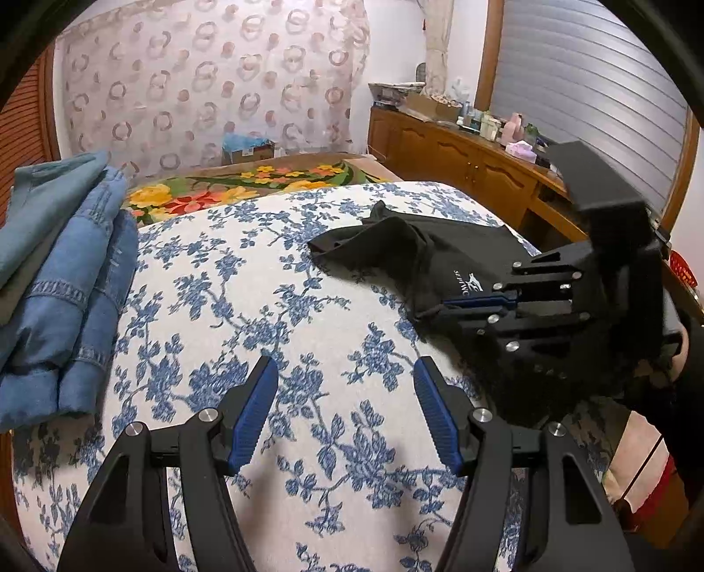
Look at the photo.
Q: Compute the depth of the spot at (350,203) in camera coordinates. (in metres)
A: 0.348
Q: What's the camera depth reading for the flowered blanket seen at (247,189)? (in metres)
A: 0.976
Q: Not the pixel distance, the real one: how far is the spot at (131,243) from the flowered blanket seen at (247,189)? (in metres)
A: 0.852
Q: What's the depth of the spot at (131,243) in this frame? (in metres)
A: 0.224
Q: Does the camera see the spot at (501,140) at a greater distance than the spot at (193,186)?
A: yes
Q: I'd like the distance from the camera to the wooden cabinet seen at (475,172). (in metres)
A: 1.245
Q: Can you tell how far the spot at (251,365) is from the camera? (in metres)
A: 0.172
